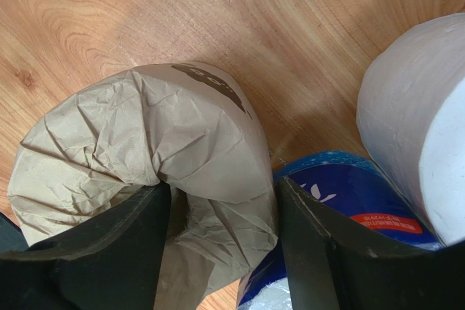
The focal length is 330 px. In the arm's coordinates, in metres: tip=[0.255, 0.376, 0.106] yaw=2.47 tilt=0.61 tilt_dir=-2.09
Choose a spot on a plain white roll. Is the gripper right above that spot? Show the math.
Plain white roll: at (454, 106)
Spot straight below the gripper: (222, 181)
Offset right in the image ≈ 0.084 m
Offset up in the image ≈ 0.039 m
Image right, in the arm's axes = (cos(yaw), sin(yaw)) = (cos(2.47), sin(2.47)) = (-0.783, 0.622)
Image up, in the arm's axes = (-sin(yaw), cos(yaw)) = (-0.622, -0.783)
Move = offset right × image right + offset up × image up = 0.084 × (-0.783, 0.622) + 0.039 × (-0.622, -0.783) = (-0.090, 0.022) m
Goal = tip + move = (0.255, 0.376) + (-0.090, 0.022) = (0.165, 0.398) m
Distance to move = √((-0.090)² + 0.022²) = 0.093 m
Lined up (within 0.02 m)? 0.093 ≥ 0.02, so no
